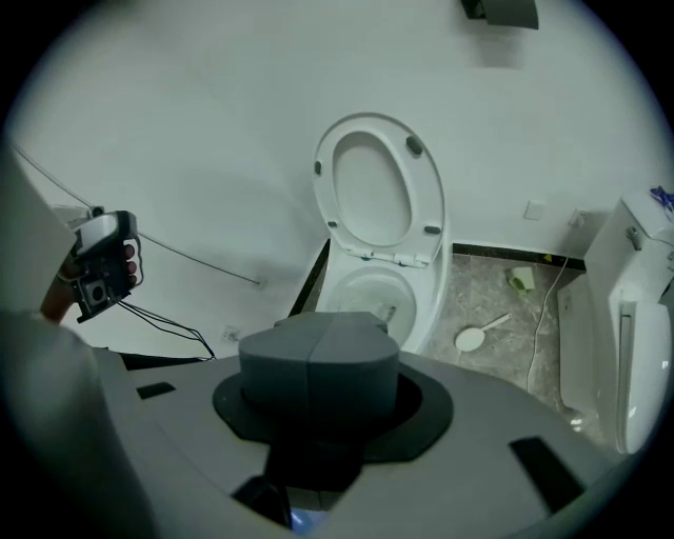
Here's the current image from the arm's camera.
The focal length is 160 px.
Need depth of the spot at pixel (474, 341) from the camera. 54.1 cm
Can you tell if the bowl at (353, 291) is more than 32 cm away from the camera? yes
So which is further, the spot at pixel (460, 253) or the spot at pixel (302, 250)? the spot at pixel (302, 250)
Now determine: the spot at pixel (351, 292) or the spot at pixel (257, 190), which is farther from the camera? the spot at pixel (257, 190)
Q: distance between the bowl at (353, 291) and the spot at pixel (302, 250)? 60.2 cm
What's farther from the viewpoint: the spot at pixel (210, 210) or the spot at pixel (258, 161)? the spot at pixel (258, 161)
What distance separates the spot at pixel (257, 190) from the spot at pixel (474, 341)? 134.3 cm
